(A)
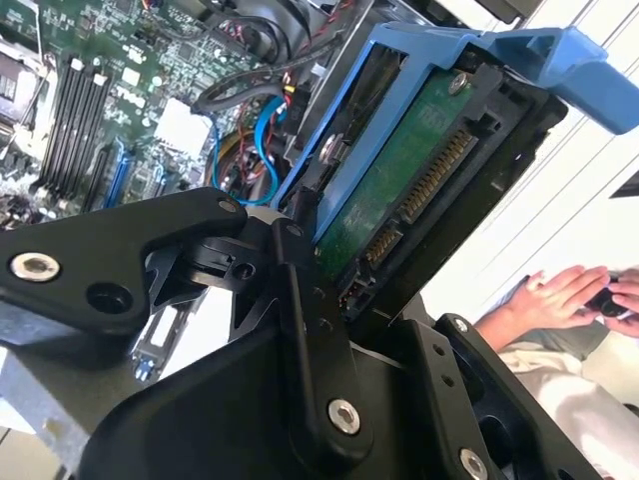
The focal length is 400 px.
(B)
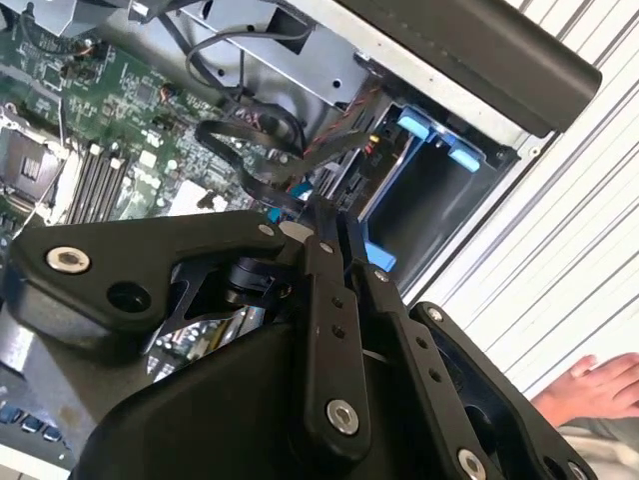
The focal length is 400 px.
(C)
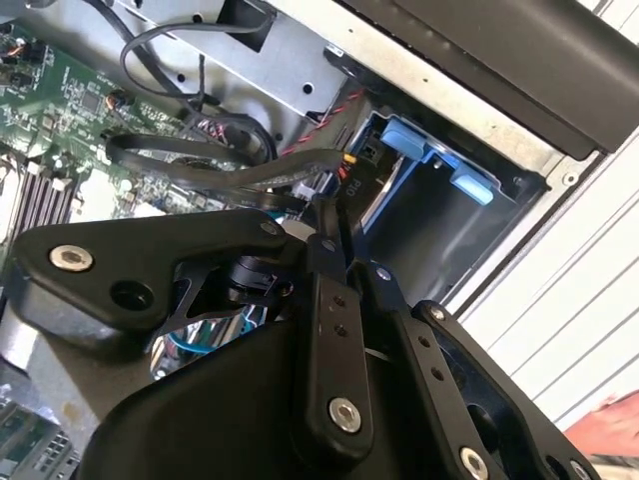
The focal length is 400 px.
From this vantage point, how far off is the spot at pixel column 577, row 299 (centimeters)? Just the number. 32.8
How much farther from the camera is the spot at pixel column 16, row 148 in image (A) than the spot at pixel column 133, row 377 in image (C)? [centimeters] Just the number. 32.8
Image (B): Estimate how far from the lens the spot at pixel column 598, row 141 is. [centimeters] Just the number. 32.6
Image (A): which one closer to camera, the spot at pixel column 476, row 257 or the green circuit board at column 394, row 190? green circuit board at column 394, row 190
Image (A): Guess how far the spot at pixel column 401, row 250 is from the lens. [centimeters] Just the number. 10.2
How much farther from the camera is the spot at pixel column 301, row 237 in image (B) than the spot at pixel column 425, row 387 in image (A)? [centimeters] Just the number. 4.6
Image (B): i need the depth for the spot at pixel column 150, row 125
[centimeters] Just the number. 35.2
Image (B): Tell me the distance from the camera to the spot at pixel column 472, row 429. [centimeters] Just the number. 7.4
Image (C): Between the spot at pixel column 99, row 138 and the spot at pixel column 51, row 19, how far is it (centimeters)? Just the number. 8.6
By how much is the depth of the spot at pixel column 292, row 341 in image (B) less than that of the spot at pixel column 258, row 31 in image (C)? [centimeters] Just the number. 10.3
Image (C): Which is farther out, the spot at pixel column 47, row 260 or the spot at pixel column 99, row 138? spot at pixel column 99, row 138
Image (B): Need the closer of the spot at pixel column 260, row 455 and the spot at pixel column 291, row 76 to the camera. spot at pixel column 260, row 455
